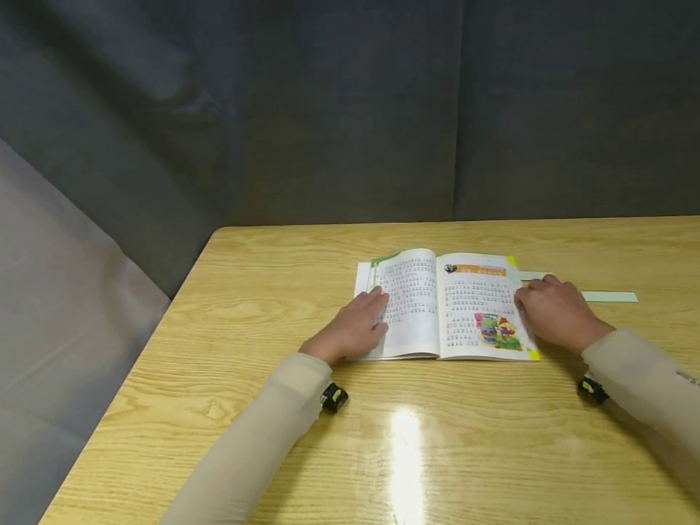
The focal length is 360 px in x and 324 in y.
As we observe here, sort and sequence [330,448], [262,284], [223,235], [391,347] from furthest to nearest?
[223,235] → [262,284] → [391,347] → [330,448]

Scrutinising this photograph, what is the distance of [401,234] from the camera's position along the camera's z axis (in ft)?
2.277

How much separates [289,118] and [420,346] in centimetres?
41.9

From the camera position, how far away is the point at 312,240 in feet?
2.384

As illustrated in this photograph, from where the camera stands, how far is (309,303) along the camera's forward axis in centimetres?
61.6

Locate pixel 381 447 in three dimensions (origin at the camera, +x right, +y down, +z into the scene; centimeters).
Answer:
(3.9, 25.2, 43.8)

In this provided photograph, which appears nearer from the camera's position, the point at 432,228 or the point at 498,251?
the point at 498,251

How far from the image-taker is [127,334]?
1.936 feet

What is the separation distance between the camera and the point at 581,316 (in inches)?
15.64

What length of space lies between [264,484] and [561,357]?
39.3cm

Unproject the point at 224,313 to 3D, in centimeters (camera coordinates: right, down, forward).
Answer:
(-21.6, 9.9, 64.6)

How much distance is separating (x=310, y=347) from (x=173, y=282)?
1.251ft

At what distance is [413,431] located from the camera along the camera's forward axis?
0.442m

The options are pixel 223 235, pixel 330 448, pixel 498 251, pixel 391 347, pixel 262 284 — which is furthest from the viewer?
pixel 223 235

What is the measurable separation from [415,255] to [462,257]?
82 millimetres

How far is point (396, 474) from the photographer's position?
41.3 cm

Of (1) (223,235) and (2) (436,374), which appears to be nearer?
(2) (436,374)

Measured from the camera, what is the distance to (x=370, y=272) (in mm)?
633

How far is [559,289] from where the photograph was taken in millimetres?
442

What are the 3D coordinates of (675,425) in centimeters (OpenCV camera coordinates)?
(29.0, 16.3, 29.4)

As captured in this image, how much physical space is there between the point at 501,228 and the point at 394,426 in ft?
1.423

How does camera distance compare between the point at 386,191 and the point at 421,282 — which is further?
the point at 386,191

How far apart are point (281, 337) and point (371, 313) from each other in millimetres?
166
